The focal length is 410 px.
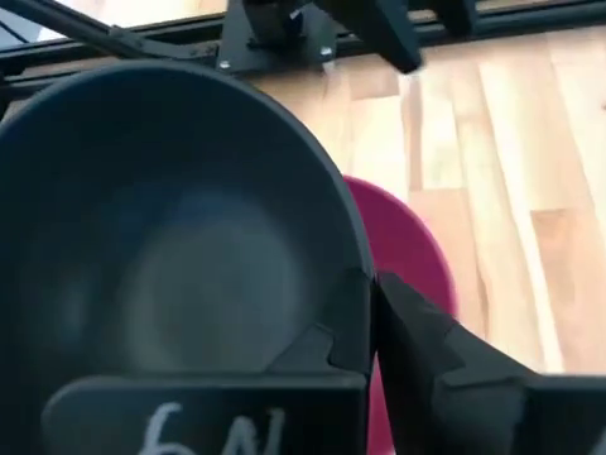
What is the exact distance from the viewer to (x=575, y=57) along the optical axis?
1.211ft

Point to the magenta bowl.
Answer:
(405, 247)

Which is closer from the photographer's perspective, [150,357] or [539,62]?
[150,357]

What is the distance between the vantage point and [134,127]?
0.128 meters

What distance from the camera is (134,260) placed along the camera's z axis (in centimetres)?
14.8

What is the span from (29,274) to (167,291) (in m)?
0.043

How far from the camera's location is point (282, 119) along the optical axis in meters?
0.111

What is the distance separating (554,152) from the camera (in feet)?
1.098

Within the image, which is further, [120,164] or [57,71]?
[57,71]

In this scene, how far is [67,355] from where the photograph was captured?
0.140 meters

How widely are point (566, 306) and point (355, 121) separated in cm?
24.0

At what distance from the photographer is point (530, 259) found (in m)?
0.303

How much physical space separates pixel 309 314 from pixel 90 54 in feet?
1.706

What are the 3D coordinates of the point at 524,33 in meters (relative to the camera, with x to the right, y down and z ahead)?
(0.220, -0.192, 0.392)

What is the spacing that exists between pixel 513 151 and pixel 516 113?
0.136 feet

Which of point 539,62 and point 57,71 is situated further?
point 57,71

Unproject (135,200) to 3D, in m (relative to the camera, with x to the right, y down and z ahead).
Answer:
(-0.057, -0.009, 0.142)

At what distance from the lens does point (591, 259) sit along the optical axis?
29.3cm
